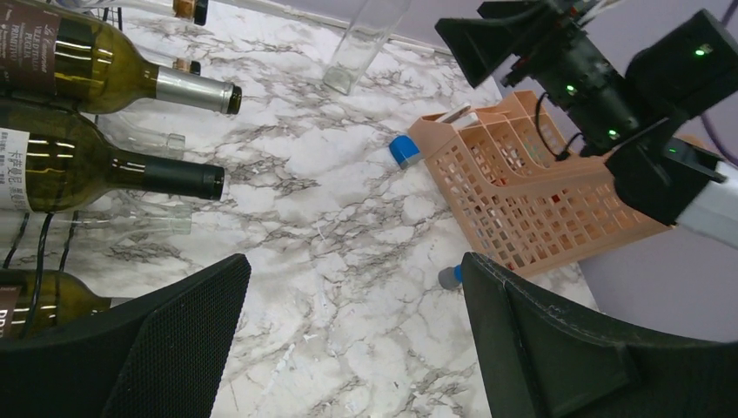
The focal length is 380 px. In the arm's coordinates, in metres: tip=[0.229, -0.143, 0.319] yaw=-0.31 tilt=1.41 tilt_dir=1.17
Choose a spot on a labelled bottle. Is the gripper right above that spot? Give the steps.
Labelled bottle: pixel (68, 302)
Spot straight below the gripper: (215, 361)
Error right in the image ≈ -0.127 m
Error up in the image ≈ 0.026 m
Image right, in the arm's axes = (cos(yaw), sin(yaw)) = (cos(-0.31), sin(-0.31)) = (0.952, -0.305)
Image up, in the arm's axes = (-sin(yaw), cos(yaw)) = (0.305, 0.952)
Move = error right * image right + error up * image up = -0.127 * (0.952, -0.305) + 0.026 * (0.305, 0.952) = (-0.113, 0.063) m
Goal = tip + move = (0.229, -0.143) + (-0.113, 0.063) = (0.116, -0.080) m
Distance to move = sqrt((-0.113)^2 + 0.063^2) = 0.129 m
Lined up (within 0.02 m)? 0.129 >= 0.02, so no
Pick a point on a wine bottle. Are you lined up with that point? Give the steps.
Wine bottle: pixel (70, 58)
Spot straight below the gripper: (215, 361)
Error right in the image ≈ -0.162 m
Error up in the image ≈ 0.171 m
Image right, in the arm's axes = (cos(yaw), sin(yaw)) = (cos(-0.31), sin(-0.31)) = (0.952, -0.305)
Image up, in the arm's axes = (-sin(yaw), cos(yaw)) = (0.305, 0.952)
Move = error right * image right + error up * image up = -0.162 * (0.952, -0.305) + 0.171 * (0.305, 0.952) = (-0.102, 0.212) m
Goal = tip + move = (0.229, -0.143) + (-0.102, 0.212) = (0.127, 0.069) m
Distance to move = sqrt((-0.102)^2 + 0.212^2) = 0.235 m
Lined up (within 0.02 m)? 0.235 >= 0.02, so no
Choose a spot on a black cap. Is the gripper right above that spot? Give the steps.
Black cap: pixel (234, 102)
Spot straight below the gripper: (215, 361)
Error right in the image ≈ -0.048 m (as if seen from straight overhead; perspective puts the point's pixel right of the landing spot)
Error up in the image ≈ 0.202 m
Image right, in the arm's axes = (cos(yaw), sin(yaw)) = (cos(-0.31), sin(-0.31)) = (0.952, -0.305)
Image up, in the arm's axes = (-sin(yaw), cos(yaw)) = (0.305, 0.952)
Move = error right * image right + error up * image up = -0.048 * (0.952, -0.305) + 0.202 * (0.305, 0.952) = (0.016, 0.207) m
Goal = tip + move = (0.229, -0.143) + (0.016, 0.207) = (0.245, 0.064) m
Distance to move = sqrt(0.016^2 + 0.207^2) = 0.208 m
Lined up (within 0.02 m)? 0.208 >= 0.02, so no
